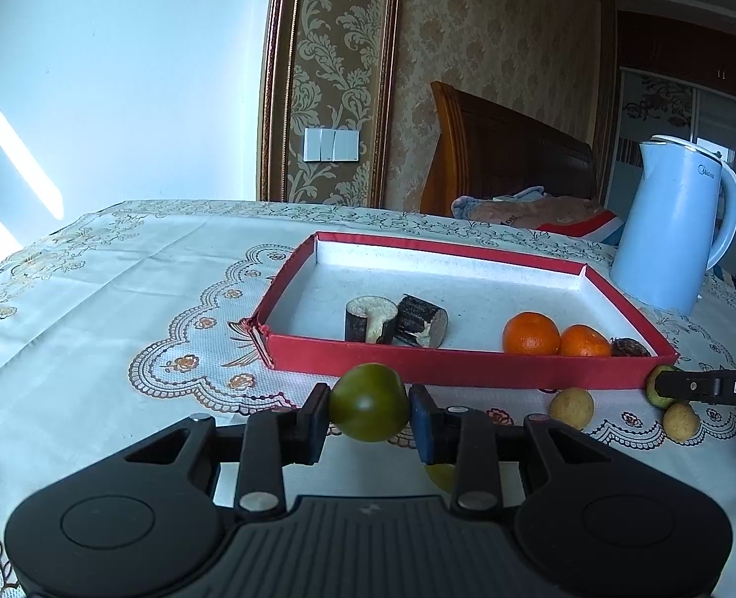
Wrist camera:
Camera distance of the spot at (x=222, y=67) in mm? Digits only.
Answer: 715
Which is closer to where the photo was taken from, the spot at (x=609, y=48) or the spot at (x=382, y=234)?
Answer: spot at (x=382, y=234)
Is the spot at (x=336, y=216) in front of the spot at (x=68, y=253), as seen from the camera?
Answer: nope
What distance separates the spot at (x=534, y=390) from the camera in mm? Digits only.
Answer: 232
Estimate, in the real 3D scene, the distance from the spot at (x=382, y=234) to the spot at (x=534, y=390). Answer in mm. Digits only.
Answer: 331
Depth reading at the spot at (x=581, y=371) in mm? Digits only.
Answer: 221
